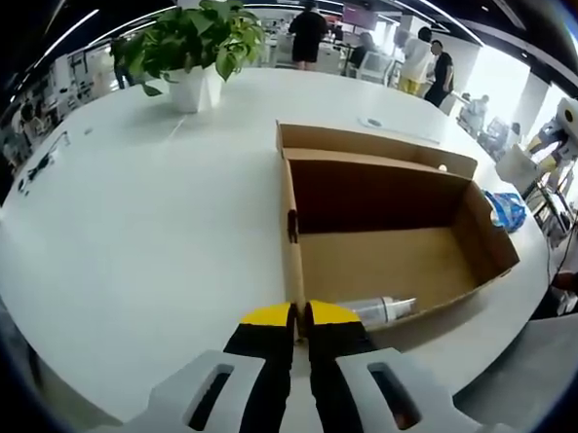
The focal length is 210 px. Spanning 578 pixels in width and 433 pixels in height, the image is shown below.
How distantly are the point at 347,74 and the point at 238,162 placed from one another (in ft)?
9.64

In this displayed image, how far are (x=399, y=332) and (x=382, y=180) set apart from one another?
16.5cm

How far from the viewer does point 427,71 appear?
191.5 cm

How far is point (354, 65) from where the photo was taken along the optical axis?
211.6 cm

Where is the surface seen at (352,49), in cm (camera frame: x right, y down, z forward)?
(87.9, -243.0, 214.0)

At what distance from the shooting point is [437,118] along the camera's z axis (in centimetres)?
69.2

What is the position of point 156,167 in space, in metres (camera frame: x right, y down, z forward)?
(-0.234, -0.083, 0.300)

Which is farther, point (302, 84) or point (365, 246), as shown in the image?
point (302, 84)

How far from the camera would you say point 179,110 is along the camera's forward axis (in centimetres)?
43.3

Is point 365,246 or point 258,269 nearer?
point 258,269

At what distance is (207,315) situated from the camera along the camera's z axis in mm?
175

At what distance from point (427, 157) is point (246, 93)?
52.4 centimetres

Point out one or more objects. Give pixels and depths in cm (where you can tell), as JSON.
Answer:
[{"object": "small clear bottle", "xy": [376, 310]}, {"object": "open brown shoe box", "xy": [391, 223], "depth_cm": 25.1}, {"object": "white table", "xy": [147, 223], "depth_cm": 23.2}, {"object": "potted plant", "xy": [191, 43]}]

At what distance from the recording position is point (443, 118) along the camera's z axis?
2.396ft

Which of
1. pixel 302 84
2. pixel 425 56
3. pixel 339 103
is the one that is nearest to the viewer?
pixel 339 103

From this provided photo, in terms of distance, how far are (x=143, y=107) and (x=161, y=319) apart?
2.191 feet

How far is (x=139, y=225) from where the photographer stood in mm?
228

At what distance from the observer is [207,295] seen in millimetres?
188
